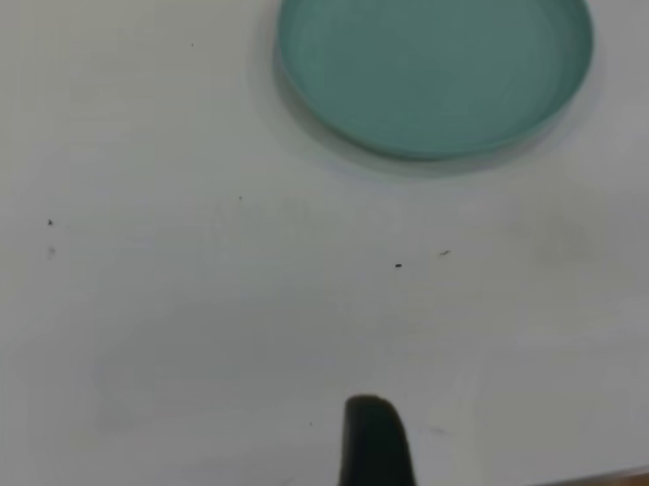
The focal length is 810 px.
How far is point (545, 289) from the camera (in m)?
0.452
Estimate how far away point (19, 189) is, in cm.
50.4
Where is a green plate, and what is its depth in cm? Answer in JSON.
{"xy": [428, 49], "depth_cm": 52.8}
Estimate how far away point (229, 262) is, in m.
0.473
